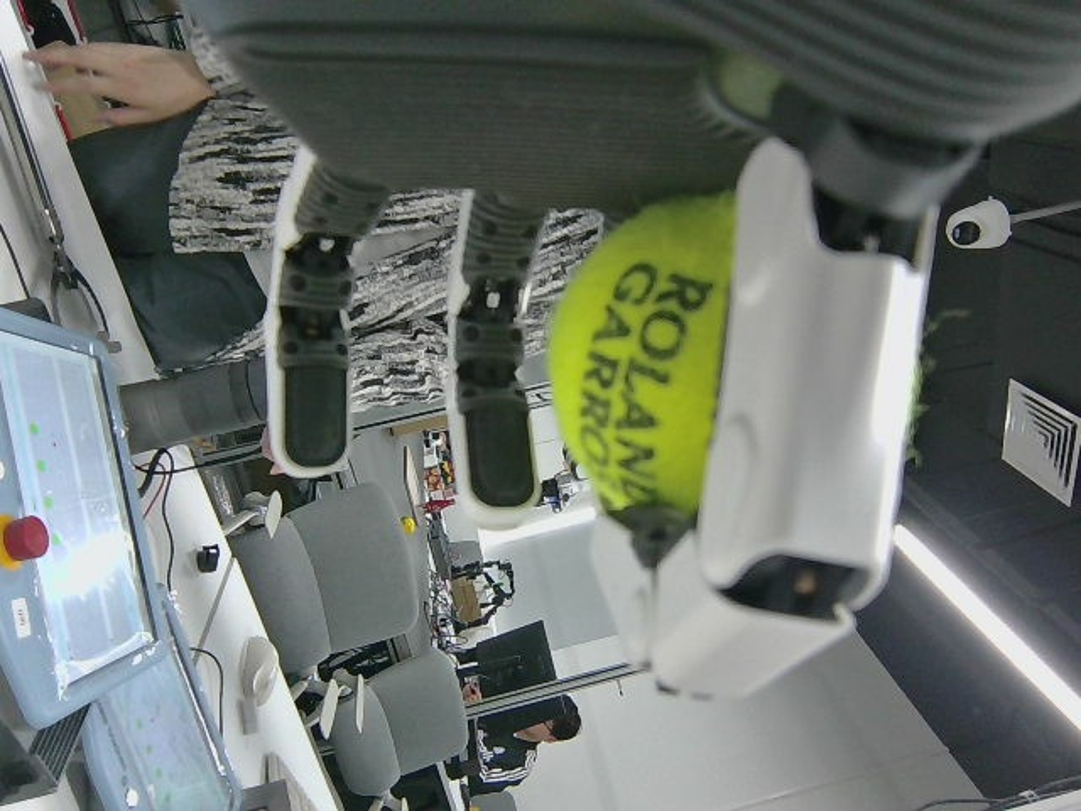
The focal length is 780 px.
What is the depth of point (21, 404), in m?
0.565
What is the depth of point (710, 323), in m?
0.090
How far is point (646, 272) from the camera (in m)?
0.093
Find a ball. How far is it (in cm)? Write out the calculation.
Location: (635, 347)
Opposite edges: (618, 510), (651, 206)
Apparent span = √((651 - 618)² + (510 - 206)²) = 306 px
True span ≈ 3.8 cm
Distance from the camera = focal length × true span / apparent span = 780 × 3.8 / 306 = 9.7 cm
